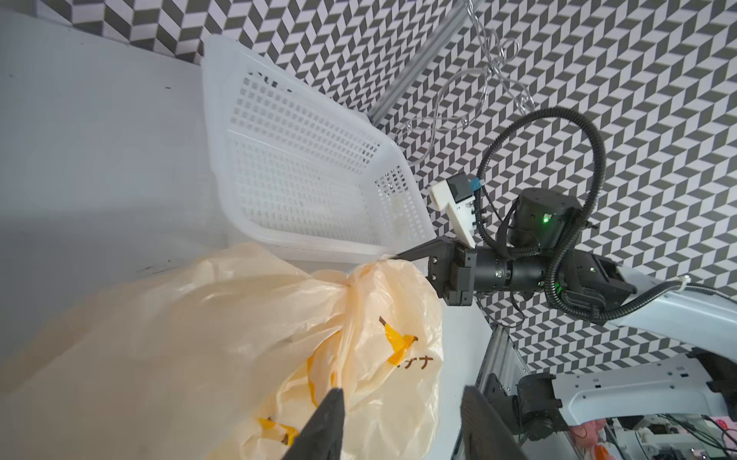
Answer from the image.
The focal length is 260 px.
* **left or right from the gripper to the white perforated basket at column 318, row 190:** Left
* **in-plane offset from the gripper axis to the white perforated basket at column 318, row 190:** Left 12.5 cm, down 5.3 cm
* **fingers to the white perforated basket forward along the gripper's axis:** 41.7 cm
